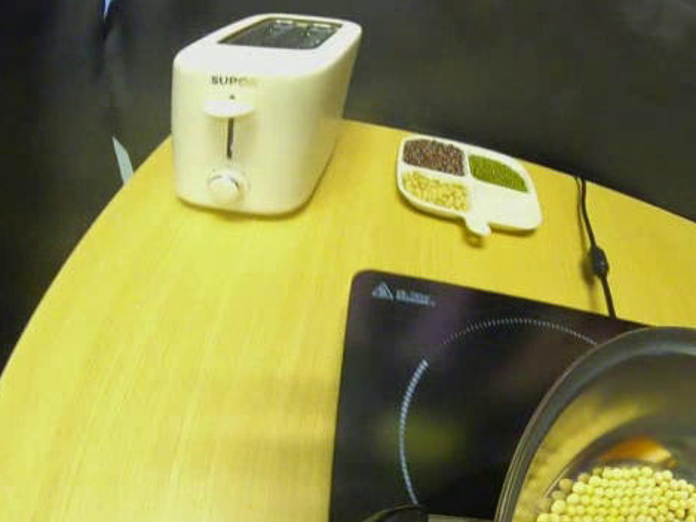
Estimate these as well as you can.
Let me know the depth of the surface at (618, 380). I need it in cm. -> It's about 17.0 cm away.
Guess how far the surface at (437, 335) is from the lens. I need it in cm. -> 28.6 cm, roughly.
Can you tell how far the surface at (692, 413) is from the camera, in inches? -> Its depth is about 7.0 in.
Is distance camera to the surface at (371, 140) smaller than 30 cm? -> No.
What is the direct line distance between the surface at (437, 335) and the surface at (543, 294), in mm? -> About 167 mm, straight-line.
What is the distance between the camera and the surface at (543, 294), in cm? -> It's roughly 40.0 cm from the lens.
